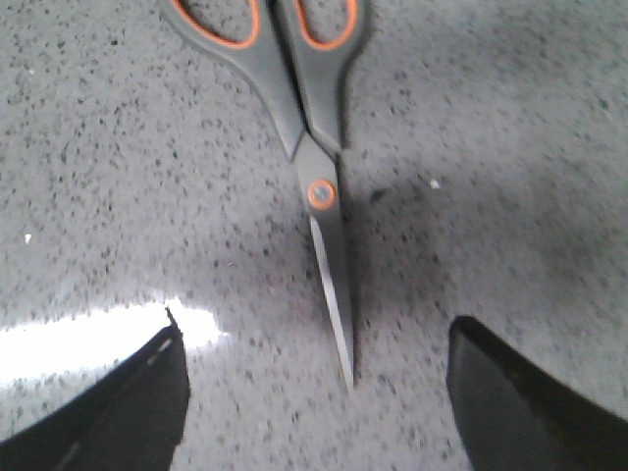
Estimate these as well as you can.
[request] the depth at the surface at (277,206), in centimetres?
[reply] 19.8
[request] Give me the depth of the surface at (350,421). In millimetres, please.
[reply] 202
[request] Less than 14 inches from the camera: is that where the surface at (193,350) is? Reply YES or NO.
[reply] YES
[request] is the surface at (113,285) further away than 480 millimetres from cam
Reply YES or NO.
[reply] NO
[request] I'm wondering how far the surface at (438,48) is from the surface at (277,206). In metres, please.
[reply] 0.094
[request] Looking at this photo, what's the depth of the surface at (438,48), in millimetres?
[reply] 201
